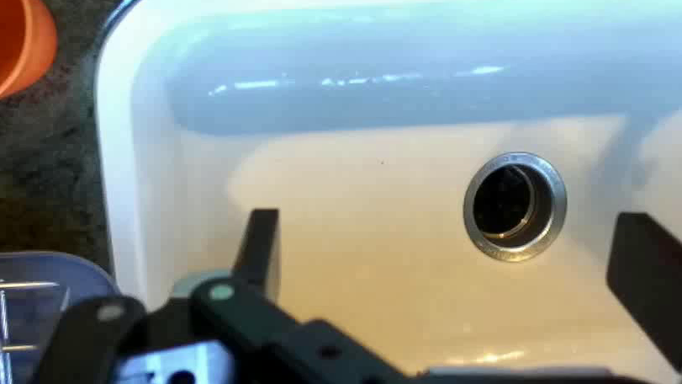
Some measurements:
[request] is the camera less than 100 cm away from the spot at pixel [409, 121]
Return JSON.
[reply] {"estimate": true}
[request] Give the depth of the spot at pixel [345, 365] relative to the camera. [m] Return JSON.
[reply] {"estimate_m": 0.089}
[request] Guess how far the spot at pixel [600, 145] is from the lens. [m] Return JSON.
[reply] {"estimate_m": 0.640}
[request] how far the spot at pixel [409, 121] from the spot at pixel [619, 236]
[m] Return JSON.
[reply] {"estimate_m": 0.459}
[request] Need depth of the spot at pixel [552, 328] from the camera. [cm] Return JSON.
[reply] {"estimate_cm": 66.4}
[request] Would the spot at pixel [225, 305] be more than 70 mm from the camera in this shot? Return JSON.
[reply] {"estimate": true}
